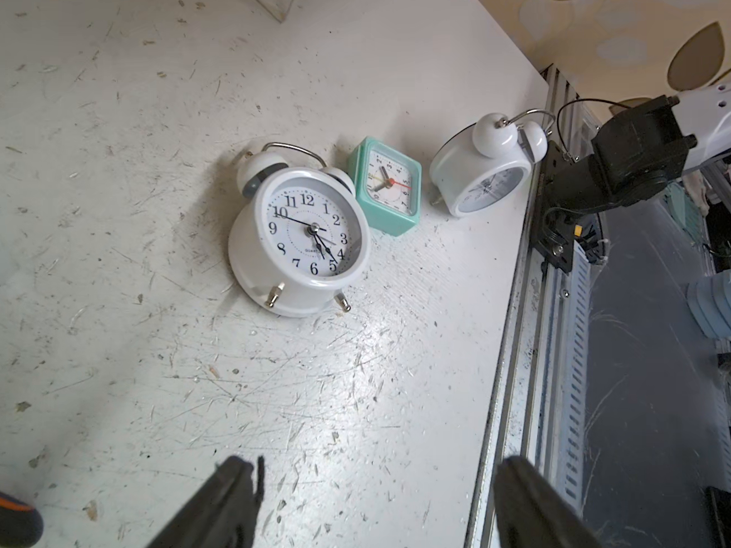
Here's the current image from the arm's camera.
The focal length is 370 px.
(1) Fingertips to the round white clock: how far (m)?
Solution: 0.16
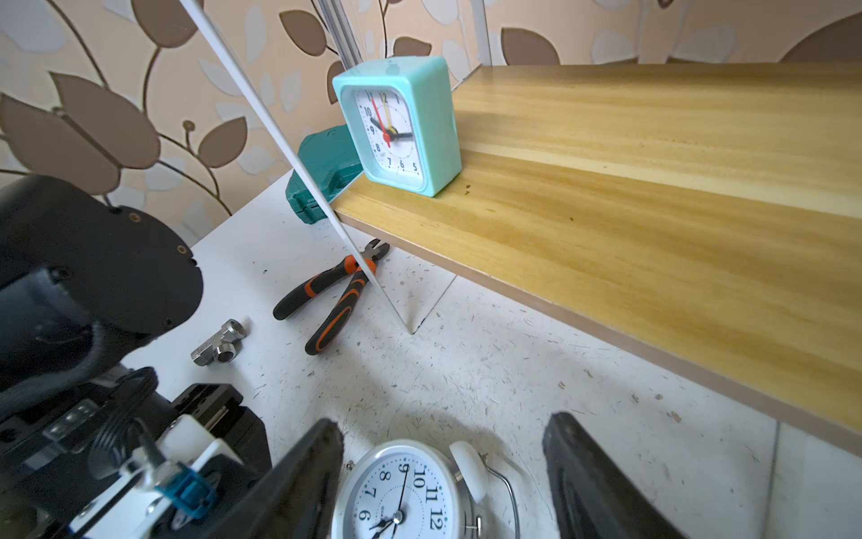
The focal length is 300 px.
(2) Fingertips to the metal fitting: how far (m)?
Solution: 0.37
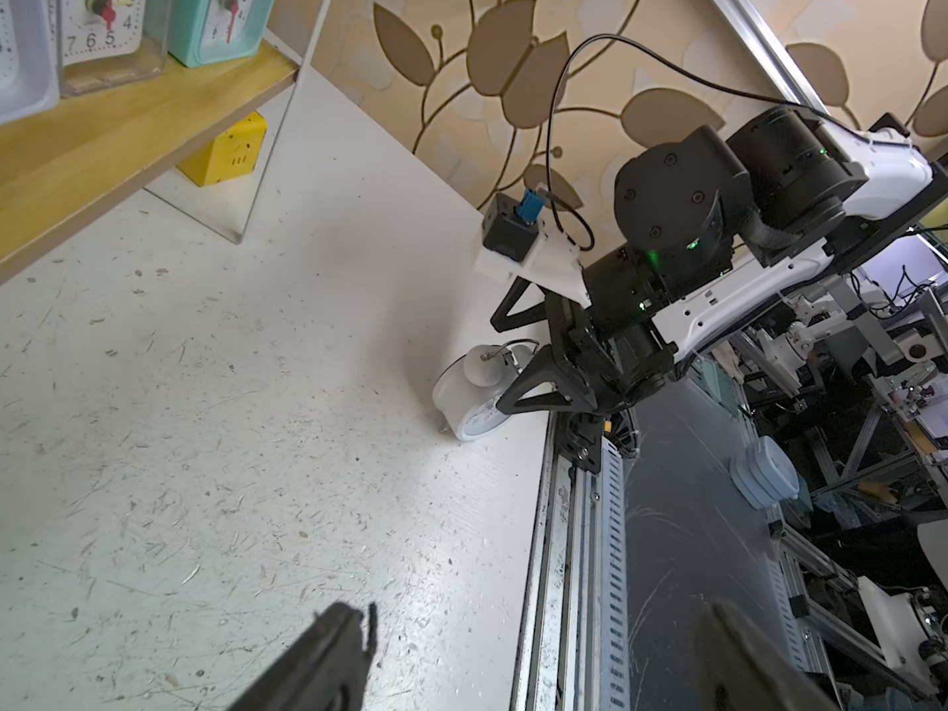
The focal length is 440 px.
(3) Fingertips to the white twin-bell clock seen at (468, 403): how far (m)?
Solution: 0.30
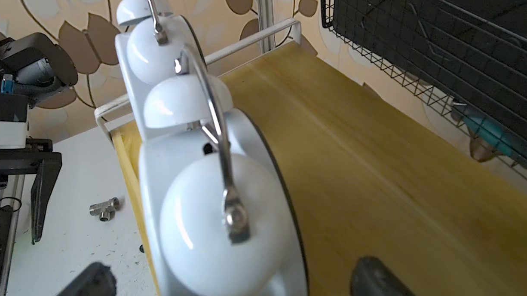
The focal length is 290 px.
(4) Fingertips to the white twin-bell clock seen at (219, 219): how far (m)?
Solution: 0.03
